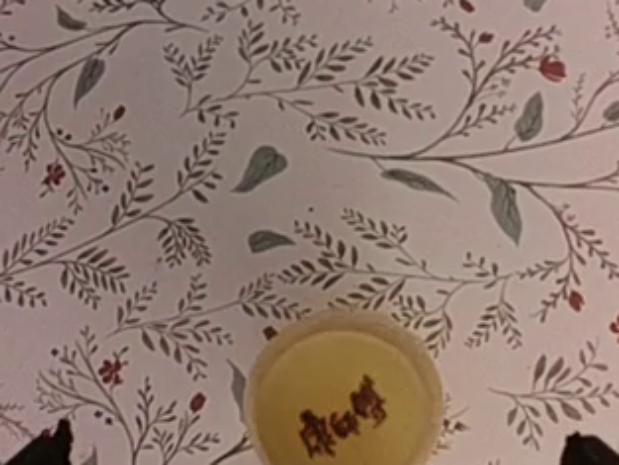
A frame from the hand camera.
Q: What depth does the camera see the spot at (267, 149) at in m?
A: 0.357
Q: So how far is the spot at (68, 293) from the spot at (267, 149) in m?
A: 0.133
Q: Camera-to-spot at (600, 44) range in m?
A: 0.361
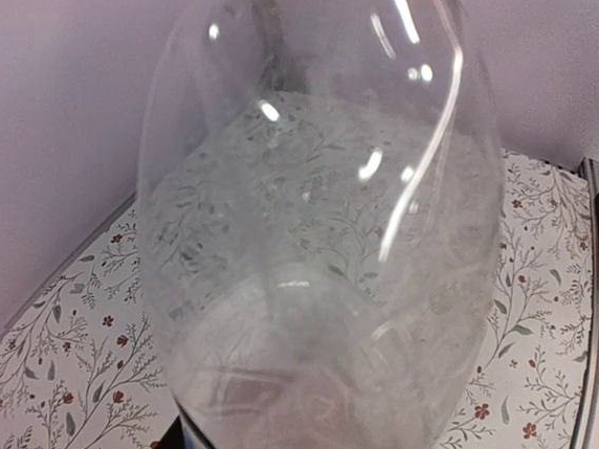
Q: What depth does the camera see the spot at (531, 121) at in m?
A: 0.578
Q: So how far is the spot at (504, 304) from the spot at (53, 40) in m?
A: 0.680
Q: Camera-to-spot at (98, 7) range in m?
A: 0.393
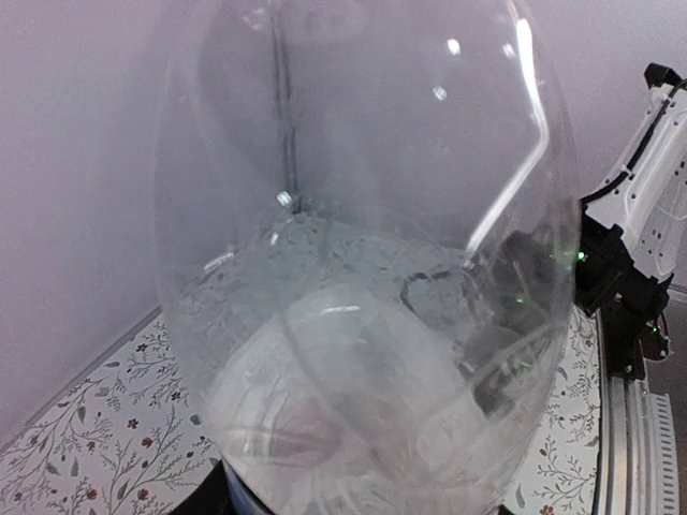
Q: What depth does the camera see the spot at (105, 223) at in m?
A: 0.489
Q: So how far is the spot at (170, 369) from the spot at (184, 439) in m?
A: 0.126
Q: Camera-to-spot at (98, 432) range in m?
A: 0.382
